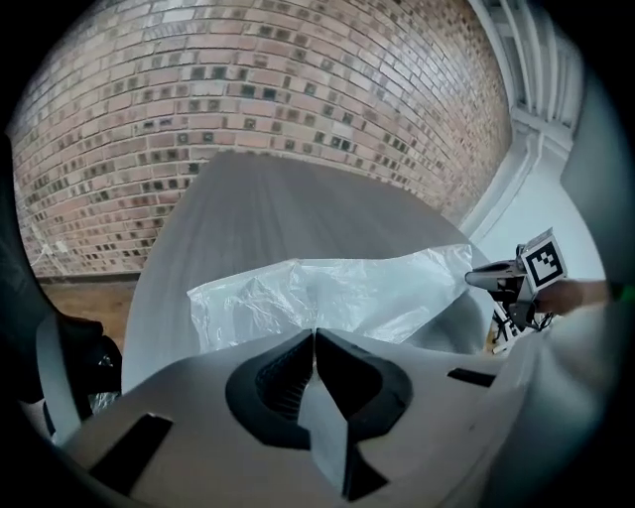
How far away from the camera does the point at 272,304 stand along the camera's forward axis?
5.23 inches

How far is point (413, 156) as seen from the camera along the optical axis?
2.472ft

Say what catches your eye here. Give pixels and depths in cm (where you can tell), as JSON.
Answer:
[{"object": "desk", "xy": [268, 198], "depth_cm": 26.0}, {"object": "sheet", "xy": [338, 294]}, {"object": "brick wall", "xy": [248, 89]}]

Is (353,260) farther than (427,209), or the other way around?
(427,209)

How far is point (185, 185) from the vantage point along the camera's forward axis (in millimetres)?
468

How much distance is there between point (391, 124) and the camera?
57.5 cm

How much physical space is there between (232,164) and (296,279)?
0.413 meters

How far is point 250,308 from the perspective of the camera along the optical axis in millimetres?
127

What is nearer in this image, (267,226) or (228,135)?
(267,226)

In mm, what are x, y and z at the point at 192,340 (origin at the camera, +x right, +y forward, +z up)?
(-92, 82, -66)

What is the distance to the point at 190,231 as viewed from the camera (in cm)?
15.2

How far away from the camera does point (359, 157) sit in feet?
2.197

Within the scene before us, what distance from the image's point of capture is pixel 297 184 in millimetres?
356

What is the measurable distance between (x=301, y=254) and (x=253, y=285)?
67mm

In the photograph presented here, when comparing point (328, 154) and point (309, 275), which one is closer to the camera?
point (309, 275)

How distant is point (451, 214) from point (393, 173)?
1.498 meters

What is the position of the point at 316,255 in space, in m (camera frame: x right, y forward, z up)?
(-0.001, 0.187, -0.004)

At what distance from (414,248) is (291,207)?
0.265 m
